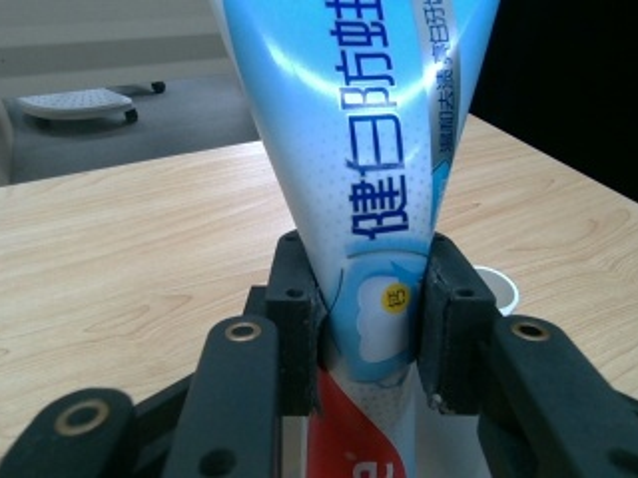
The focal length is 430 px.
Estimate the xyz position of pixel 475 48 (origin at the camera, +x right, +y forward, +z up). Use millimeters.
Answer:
(30, 84, 37)

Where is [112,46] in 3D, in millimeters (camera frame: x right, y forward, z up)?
(-612, 1275, 571)

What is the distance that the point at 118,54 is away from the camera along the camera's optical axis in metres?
1.297

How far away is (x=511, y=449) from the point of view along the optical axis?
0.214 ft

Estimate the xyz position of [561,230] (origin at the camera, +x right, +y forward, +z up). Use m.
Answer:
(0.194, 0.345, 0.007)

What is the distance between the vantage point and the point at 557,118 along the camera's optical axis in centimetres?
102.2

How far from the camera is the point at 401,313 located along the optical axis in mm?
88

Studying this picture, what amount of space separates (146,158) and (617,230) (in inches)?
63.91

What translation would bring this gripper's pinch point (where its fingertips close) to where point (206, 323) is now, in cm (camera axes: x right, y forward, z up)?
(-7.5, 14.1, -4.2)

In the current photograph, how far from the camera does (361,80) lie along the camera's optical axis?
3.12 inches

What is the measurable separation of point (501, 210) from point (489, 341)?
0.315 metres

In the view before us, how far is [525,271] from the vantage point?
30.2cm

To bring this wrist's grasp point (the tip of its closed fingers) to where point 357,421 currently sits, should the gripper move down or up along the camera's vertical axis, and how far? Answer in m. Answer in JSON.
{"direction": "down", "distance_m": 0.031}

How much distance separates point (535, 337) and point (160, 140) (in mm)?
1896

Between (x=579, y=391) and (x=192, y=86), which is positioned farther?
(x=192, y=86)

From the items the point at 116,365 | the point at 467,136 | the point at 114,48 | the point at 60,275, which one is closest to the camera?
the point at 116,365

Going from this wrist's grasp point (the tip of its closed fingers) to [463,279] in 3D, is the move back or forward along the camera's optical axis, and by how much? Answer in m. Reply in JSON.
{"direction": "back", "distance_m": 0.032}

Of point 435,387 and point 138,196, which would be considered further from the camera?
point 138,196

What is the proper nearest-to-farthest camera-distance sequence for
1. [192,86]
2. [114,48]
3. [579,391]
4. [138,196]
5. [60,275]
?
[579,391], [60,275], [138,196], [114,48], [192,86]

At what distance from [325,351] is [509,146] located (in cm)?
44.0

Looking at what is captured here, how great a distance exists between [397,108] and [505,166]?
38.8cm

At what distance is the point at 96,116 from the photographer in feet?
5.942

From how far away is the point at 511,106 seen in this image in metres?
1.184

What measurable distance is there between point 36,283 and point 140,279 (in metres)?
0.064

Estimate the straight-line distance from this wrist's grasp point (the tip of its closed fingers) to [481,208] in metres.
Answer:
0.283

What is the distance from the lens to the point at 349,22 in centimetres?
7.9
